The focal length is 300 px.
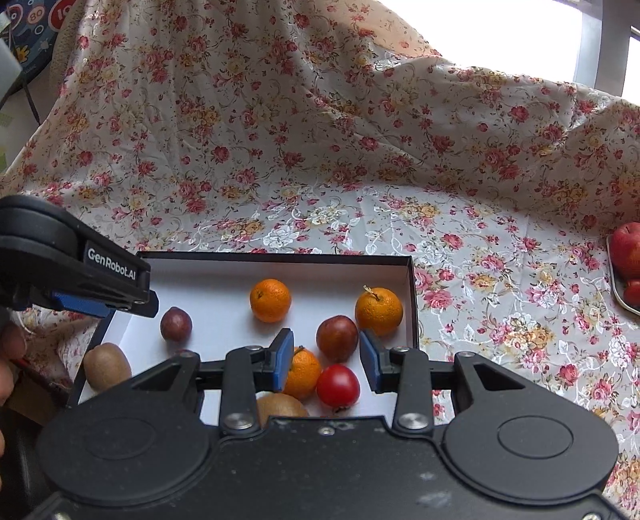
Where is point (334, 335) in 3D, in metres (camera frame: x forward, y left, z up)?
(0.243, -0.005, -0.061)

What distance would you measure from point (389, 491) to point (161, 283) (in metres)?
0.372

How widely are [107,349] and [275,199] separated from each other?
31.3 centimetres

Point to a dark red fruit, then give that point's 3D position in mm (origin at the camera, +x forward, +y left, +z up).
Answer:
(337, 338), at (242, -7, -63)

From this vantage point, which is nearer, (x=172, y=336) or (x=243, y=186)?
(x=172, y=336)

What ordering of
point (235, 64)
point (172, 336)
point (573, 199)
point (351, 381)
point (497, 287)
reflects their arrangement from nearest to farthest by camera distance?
point (351, 381)
point (172, 336)
point (497, 287)
point (573, 199)
point (235, 64)

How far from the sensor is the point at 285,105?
0.408 metres

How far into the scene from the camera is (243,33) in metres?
0.339

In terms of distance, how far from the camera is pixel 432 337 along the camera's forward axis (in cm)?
26.1

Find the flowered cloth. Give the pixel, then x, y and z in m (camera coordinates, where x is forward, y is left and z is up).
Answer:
[320,159], at (0.448, 0.013, 0.160)

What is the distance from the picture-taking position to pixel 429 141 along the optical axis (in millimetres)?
390

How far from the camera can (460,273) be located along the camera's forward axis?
307 millimetres

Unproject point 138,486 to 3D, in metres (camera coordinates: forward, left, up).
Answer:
(0.032, 0.032, -0.038)

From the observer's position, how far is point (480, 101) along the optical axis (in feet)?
1.095

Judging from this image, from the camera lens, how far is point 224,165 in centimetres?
42.5

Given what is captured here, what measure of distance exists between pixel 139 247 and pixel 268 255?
0.249 m

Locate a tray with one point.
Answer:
(617, 291)

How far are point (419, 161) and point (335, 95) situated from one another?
0.159 m

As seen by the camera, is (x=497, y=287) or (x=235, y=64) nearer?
(x=497, y=287)

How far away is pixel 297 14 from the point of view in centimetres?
33.2
